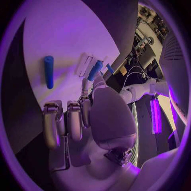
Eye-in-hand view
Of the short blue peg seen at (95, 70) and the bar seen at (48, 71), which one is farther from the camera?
the short blue peg
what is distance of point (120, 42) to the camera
7.1 inches
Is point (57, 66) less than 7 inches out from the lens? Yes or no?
yes
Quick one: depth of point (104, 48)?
5.6 inches
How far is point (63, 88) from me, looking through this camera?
5.7 inches
